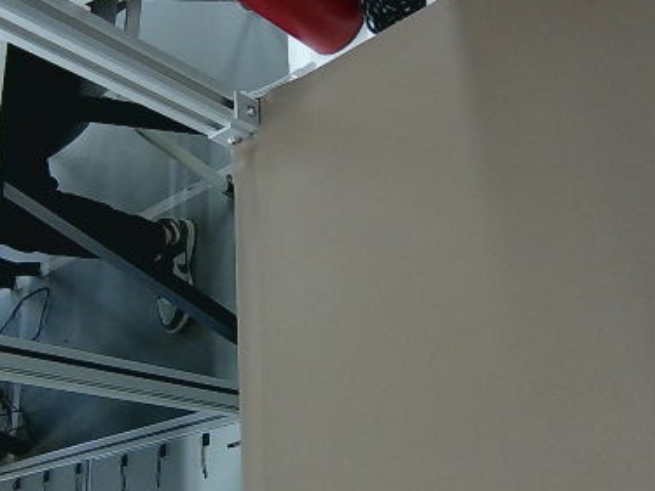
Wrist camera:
> Which is nearer to the camera, would you say: the surface at (654, 360) or the surface at (545, 112)?
(1) the surface at (654, 360)
(2) the surface at (545, 112)
1
> The surface at (606, 13) or the surface at (434, 56), farther from camera?
(1) the surface at (606, 13)
(2) the surface at (434, 56)
2
> Find out if the surface at (393, 242) is farther than 0.25 m from the camera
(1) Yes
(2) No
1
